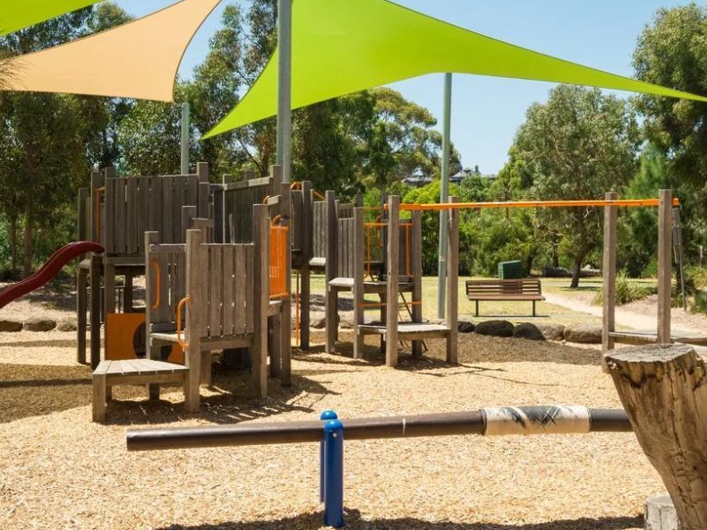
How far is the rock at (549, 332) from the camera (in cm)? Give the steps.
Edges: (537, 325), (564, 327)
Physical size ≈ 35.7 cm
Size in pixels = √((564 - 537)² + (327 - 325)²) = 27 px
Focal length ≈ 860 px
Depth = focal length × physical size / size in pixels = 860 × 35.7 / 27 = 1137.1 cm
